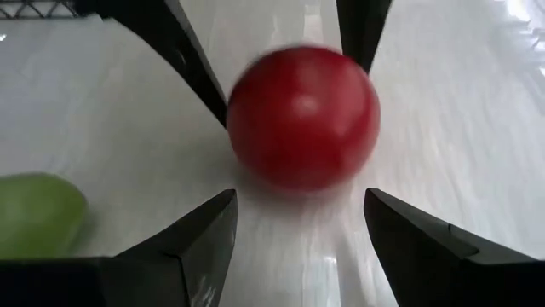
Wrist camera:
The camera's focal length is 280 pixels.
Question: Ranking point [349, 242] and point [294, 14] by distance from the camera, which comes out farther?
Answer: point [294, 14]

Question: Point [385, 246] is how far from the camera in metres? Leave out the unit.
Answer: 0.090

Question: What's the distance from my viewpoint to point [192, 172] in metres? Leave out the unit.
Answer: 0.154

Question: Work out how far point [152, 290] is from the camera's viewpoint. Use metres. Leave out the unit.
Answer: 0.049

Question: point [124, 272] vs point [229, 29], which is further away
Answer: point [229, 29]

